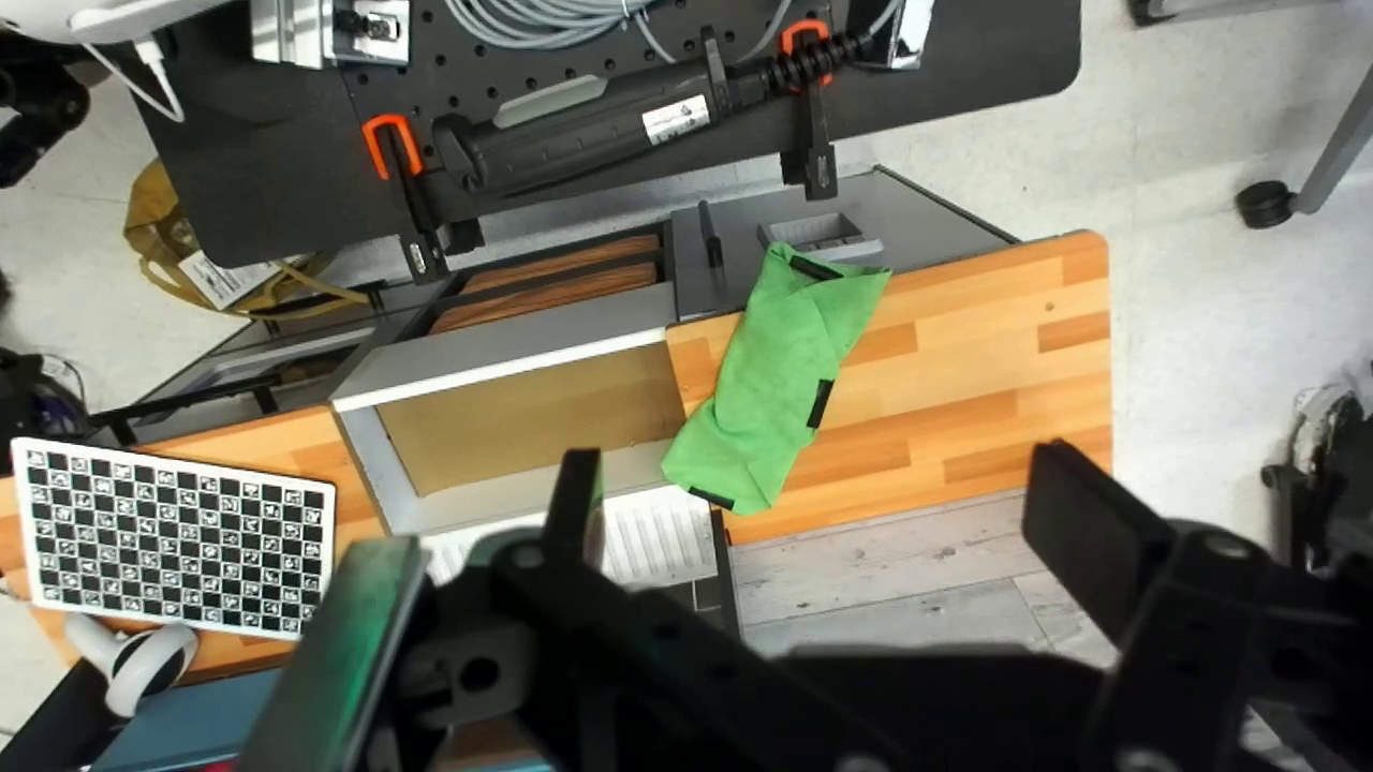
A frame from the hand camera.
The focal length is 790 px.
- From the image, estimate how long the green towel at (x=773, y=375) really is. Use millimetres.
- 258 mm end to end.
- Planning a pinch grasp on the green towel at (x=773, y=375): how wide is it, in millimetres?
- I'd put it at 106 mm.
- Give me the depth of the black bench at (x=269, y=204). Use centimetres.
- Close to 60.8 cm.
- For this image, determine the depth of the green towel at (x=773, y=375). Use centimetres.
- 72.1 cm or so.
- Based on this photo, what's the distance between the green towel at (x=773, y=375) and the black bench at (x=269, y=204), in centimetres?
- Close to 43.7 cm.
